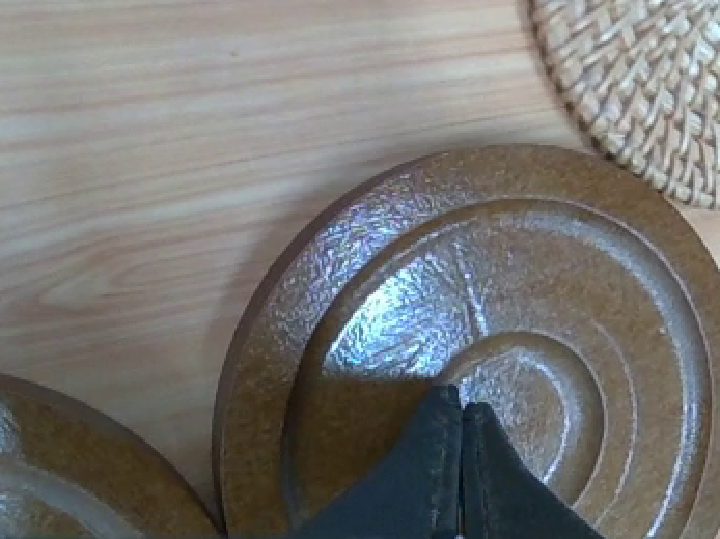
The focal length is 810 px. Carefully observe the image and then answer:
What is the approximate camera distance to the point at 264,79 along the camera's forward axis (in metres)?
0.14

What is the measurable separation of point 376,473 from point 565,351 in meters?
0.06

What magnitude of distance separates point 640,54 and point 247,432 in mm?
107

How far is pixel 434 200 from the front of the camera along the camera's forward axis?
140 mm

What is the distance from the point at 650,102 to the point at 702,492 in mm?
83

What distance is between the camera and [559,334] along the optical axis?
148mm

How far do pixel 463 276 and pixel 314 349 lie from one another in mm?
29

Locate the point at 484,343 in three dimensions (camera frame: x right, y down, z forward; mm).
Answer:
(23, 13, 145)

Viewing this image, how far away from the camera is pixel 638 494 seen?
0.515ft

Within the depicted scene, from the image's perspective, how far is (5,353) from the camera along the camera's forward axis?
0.13 meters

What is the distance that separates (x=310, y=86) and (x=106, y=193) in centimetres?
3.8

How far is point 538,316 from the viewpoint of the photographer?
14.7 centimetres

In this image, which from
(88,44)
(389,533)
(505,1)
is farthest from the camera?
(505,1)

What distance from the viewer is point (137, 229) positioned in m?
0.14

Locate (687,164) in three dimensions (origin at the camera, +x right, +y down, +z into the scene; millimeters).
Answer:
(70, -23, 167)

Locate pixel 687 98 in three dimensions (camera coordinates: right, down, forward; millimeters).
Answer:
(70, -37, 167)

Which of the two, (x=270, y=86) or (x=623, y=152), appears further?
(x=623, y=152)

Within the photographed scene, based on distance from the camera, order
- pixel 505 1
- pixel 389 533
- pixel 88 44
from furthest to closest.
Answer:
pixel 505 1
pixel 88 44
pixel 389 533

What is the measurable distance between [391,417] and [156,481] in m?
0.04

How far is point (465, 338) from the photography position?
0.14 m

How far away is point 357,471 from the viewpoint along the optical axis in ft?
0.46

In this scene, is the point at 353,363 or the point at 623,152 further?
the point at 623,152

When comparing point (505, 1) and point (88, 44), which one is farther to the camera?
point (505, 1)
